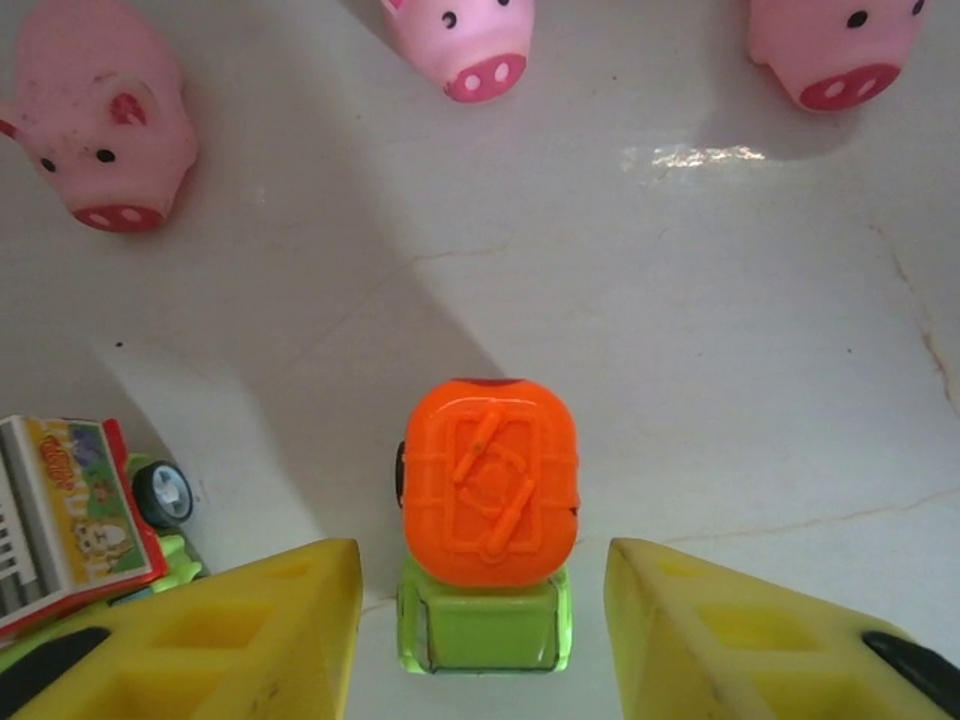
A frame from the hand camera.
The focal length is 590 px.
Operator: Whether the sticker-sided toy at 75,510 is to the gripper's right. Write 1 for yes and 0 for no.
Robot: 0
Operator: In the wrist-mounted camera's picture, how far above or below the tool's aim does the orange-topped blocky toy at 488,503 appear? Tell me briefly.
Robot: That's 2 cm up, gripper frame.
